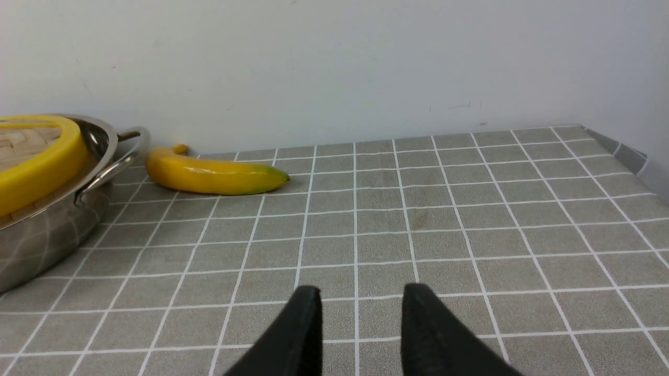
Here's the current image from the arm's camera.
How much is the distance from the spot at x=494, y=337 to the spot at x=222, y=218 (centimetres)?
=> 27.6 cm
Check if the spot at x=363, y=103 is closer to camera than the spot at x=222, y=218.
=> no
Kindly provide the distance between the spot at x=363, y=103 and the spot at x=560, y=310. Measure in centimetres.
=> 33.1 cm
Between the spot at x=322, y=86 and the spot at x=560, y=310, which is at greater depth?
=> the spot at x=322, y=86
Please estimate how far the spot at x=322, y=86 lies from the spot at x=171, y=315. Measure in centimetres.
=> 31.3 cm
